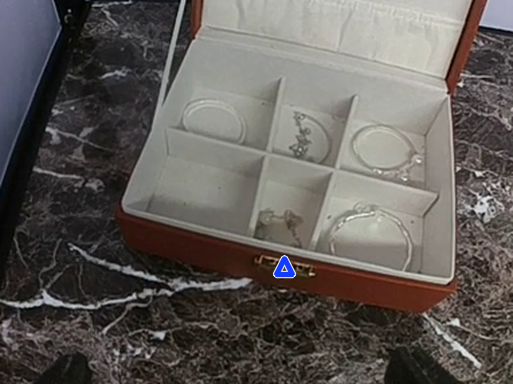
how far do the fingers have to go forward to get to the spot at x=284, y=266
roughly 16.5 centimetres
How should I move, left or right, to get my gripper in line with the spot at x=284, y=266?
right
